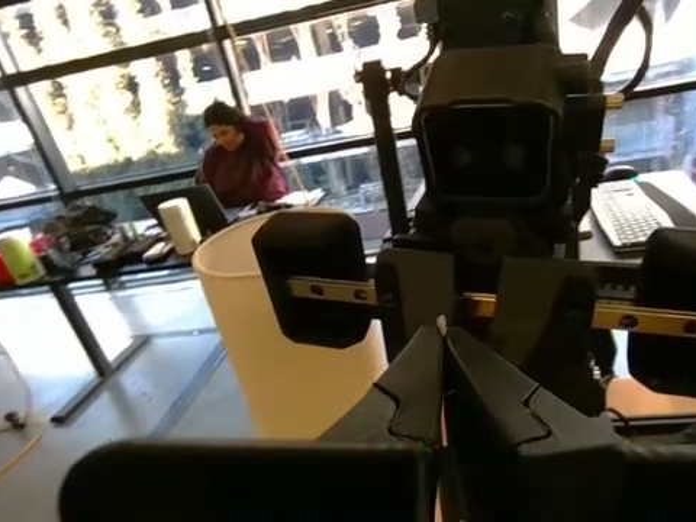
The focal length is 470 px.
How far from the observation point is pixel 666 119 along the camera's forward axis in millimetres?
2957

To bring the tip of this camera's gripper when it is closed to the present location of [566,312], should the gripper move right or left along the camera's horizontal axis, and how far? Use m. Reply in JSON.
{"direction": "right", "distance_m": 0.049}

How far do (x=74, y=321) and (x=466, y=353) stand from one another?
297.9 centimetres

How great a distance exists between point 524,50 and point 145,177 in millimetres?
3807

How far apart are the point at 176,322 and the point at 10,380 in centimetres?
96.6

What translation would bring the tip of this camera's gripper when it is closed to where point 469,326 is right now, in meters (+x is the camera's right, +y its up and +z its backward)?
(0.023, -0.004, -0.059)

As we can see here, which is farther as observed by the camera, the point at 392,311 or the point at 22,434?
the point at 22,434

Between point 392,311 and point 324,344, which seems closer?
point 392,311

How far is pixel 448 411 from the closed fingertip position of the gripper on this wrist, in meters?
0.021

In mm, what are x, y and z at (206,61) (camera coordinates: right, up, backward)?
(-929, 1324, -3222)

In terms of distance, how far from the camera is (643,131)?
302.0 cm

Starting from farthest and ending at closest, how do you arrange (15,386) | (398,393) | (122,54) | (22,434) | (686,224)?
(122,54) > (15,386) > (22,434) > (686,224) > (398,393)

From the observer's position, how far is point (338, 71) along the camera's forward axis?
316.5 cm

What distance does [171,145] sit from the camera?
3.491 m

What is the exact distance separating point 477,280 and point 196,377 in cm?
269.9

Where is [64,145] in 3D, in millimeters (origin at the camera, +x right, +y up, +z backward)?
(-2054, 840, -3625)

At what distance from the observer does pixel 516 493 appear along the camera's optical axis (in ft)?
0.181

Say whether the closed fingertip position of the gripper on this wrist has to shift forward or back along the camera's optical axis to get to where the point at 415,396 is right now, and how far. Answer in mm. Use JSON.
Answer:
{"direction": "back", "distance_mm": 38}

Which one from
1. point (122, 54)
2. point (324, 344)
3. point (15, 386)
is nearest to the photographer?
point (324, 344)

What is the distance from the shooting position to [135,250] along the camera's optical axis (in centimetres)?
212.5

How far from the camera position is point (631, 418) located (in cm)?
62.5

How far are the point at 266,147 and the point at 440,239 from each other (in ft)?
7.742

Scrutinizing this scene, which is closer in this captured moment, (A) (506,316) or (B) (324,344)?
(A) (506,316)

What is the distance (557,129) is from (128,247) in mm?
2298

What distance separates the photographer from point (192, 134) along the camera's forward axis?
11.270ft

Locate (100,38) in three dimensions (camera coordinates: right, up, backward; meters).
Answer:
(-1.623, 1.472, -3.268)

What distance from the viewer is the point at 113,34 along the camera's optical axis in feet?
10.632
